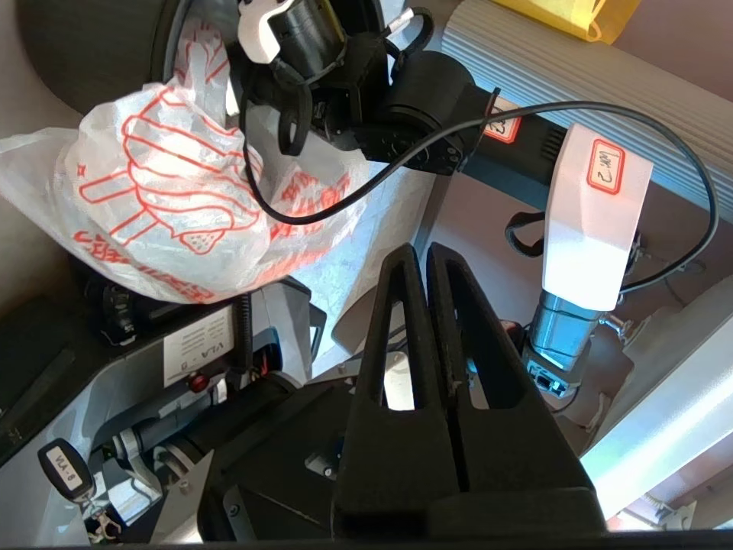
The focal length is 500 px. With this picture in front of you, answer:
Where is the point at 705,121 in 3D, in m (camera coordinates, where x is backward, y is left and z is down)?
(-0.667, -0.464, -0.211)

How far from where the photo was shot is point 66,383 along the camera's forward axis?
49.5 cm

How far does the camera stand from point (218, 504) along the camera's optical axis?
449mm

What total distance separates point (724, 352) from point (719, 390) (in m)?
0.07

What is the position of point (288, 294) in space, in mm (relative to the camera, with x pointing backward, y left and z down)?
(-700, 110, 27)

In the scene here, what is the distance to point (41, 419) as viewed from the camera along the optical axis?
1.607 feet

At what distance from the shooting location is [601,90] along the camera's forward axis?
2.328ft

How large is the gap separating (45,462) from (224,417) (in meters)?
0.19

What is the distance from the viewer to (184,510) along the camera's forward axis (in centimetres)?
44.0

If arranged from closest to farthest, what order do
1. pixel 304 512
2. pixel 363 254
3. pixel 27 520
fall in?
pixel 304 512
pixel 27 520
pixel 363 254

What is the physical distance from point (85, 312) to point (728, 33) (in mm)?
1124

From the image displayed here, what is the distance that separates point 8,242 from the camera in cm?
61.3

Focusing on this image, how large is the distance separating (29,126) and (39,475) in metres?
0.37

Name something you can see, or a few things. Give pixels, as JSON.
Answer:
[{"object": "bin", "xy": [90, 46]}, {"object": "new bag", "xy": [159, 198]}]

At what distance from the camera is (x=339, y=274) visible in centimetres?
131.6

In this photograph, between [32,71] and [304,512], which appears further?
[32,71]

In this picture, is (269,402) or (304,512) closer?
(304,512)

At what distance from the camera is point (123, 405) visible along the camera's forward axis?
0.54 meters
